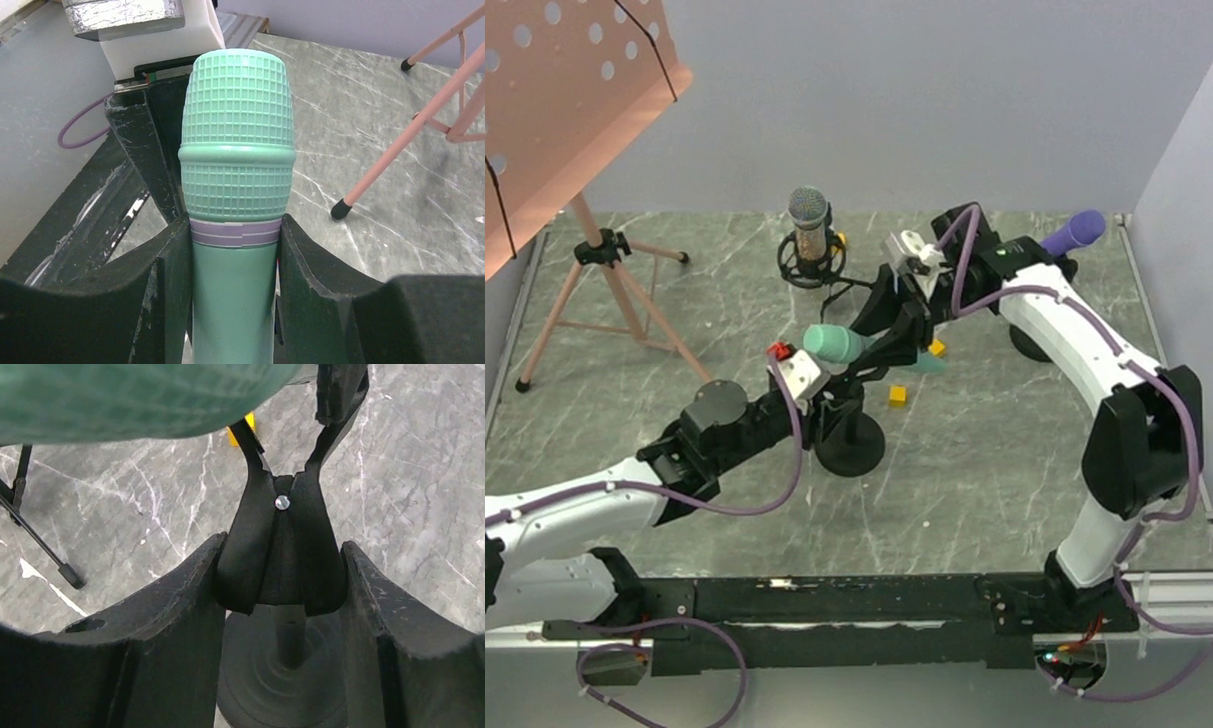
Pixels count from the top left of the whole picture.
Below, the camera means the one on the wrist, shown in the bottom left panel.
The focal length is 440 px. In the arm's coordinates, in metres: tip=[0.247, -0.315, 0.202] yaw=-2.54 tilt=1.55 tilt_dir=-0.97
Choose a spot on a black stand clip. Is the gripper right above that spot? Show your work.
Black stand clip: pixel (280, 515)
Where the gripper would land: (287, 547)
Gap right in the image ≈ -0.001 m
Gap up in the image ≈ -0.008 m (as if seen from straight overhead; perspective puts the point's pixel above the landing spot)
Image right, in the arm's axes = (cos(yaw), sin(yaw)) = (cos(-2.54), sin(-2.54)) = (-0.824, -0.566)
Image up, in the arm's axes = (-sin(yaw), cos(yaw)) = (0.566, -0.824)
Move = gap right × image right + gap up × image up = -0.001 × (-0.824, -0.566) + (-0.008) × (0.566, -0.824) = (-0.004, 0.007) m
New position = tip + move = (0.247, -0.315) + (-0.004, 0.007) = (0.243, -0.308) m
Length of the move = √((-0.004)² + 0.007²) = 0.008 m
Lined up (within 0.02 m)? 0.008 < 0.02, so yes
